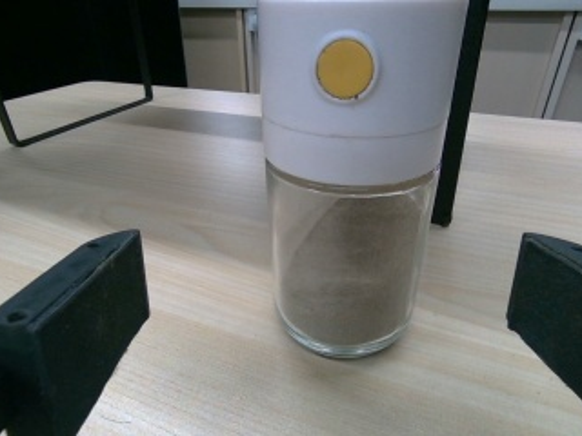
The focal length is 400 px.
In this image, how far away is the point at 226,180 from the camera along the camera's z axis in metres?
0.321

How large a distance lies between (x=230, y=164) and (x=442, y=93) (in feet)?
0.839

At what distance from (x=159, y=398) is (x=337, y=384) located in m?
0.069

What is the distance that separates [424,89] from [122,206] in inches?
9.30

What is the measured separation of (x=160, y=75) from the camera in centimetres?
130.7

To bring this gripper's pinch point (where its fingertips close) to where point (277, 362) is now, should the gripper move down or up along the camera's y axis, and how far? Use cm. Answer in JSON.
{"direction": "down", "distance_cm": 5.2}

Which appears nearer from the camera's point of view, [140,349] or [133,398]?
[133,398]

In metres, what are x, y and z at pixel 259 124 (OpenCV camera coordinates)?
(-0.036, -0.107, 0.451)

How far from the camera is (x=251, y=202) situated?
0.944ft

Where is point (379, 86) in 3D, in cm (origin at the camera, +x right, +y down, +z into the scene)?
(2.4, -3.6, 10.7)

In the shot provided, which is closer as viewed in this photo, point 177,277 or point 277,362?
point 277,362

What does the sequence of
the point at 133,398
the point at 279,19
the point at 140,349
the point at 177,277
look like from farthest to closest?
the point at 177,277
the point at 140,349
the point at 133,398
the point at 279,19

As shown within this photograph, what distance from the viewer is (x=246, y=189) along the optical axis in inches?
12.03

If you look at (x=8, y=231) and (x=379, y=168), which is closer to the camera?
(x=379, y=168)

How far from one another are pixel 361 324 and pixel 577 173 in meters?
0.285

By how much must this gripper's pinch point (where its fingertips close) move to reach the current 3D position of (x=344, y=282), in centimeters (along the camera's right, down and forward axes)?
(1.1, 1.5, 3.1)

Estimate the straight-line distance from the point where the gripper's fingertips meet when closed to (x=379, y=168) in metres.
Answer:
0.031

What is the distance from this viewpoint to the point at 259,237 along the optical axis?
0.813ft

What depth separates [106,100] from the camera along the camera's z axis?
545 millimetres

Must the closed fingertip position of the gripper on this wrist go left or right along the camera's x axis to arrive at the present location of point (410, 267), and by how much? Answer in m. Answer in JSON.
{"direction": "right", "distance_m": 0.037}

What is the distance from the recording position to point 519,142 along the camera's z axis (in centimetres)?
39.6

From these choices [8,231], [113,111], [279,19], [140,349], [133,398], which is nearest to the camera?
[279,19]

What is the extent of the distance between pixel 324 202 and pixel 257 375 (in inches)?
3.13

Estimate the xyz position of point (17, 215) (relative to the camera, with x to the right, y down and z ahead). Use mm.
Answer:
(-192, -2, 274)

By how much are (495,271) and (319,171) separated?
146mm

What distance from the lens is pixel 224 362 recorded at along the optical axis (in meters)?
0.165

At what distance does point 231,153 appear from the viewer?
0.373 m
